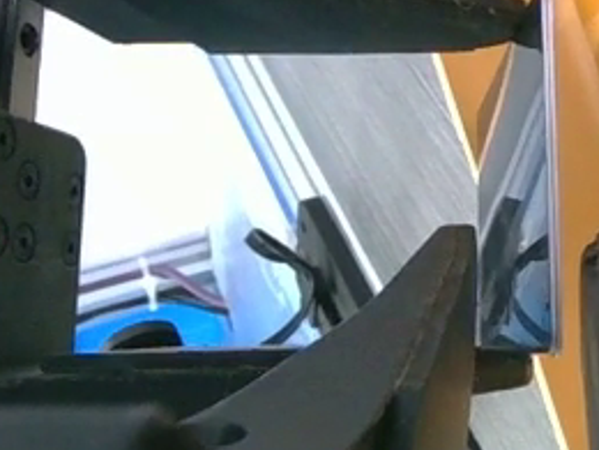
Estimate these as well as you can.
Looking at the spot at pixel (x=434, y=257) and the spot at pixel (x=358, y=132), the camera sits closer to the spot at pixel (x=434, y=257).
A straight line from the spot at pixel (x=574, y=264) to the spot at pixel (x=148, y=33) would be 0.106 meters long.
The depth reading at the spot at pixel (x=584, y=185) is 0.224 meters.
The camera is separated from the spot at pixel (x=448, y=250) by 0.131 meters.
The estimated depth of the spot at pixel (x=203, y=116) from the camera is 0.726 meters.
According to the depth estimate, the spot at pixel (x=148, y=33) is 0.174 meters from the camera.
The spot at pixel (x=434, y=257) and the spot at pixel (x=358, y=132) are 0.305 meters apart.
